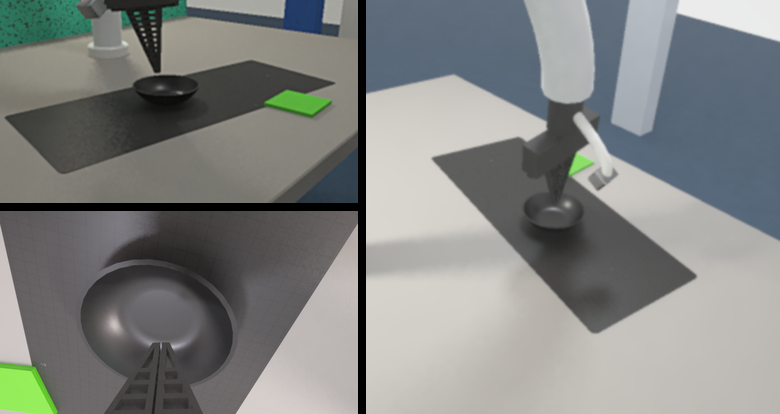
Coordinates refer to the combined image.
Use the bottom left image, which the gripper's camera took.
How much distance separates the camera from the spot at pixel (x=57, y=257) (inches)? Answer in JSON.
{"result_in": 6.2}
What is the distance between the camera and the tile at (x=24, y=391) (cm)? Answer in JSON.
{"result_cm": 24.3}
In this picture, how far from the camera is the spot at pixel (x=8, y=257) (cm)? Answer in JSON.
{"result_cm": 16.2}
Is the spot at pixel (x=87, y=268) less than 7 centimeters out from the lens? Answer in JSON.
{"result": false}
